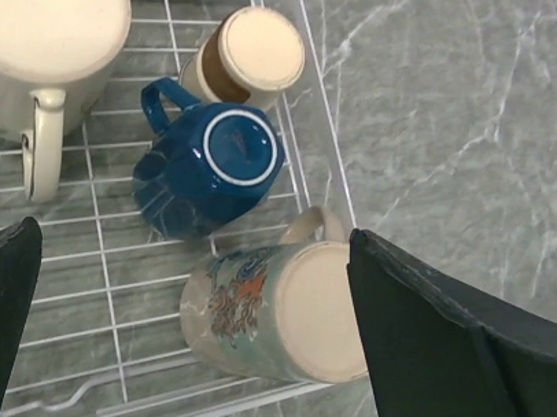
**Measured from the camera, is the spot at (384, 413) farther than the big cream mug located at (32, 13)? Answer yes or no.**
No

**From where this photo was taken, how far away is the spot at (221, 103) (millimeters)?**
319 mm

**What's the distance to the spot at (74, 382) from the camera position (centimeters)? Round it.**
39 cm

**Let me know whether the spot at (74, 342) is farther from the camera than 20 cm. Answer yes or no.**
Yes

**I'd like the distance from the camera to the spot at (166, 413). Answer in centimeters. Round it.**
42 cm

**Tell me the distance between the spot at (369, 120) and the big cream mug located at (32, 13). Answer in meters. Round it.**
0.38 m

